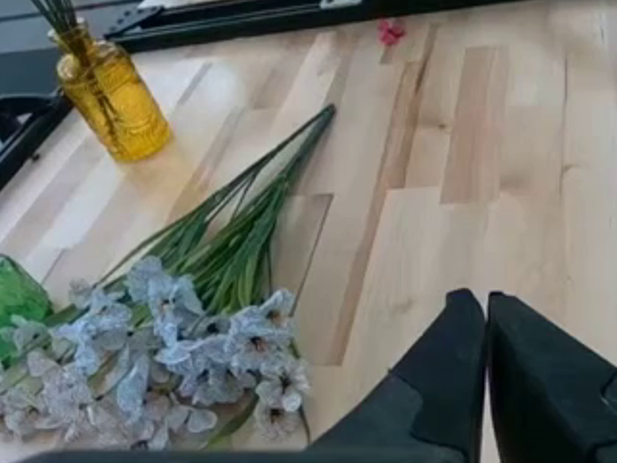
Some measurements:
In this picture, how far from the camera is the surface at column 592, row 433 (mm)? 57 millimeters.
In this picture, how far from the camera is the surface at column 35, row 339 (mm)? 467 millimeters.
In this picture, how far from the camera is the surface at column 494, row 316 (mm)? 92 millimeters.
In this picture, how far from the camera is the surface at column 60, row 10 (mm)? 547 millimeters.
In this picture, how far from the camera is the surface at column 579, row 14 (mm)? 563 millimeters.
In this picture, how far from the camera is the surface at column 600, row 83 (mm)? 482 millimeters.
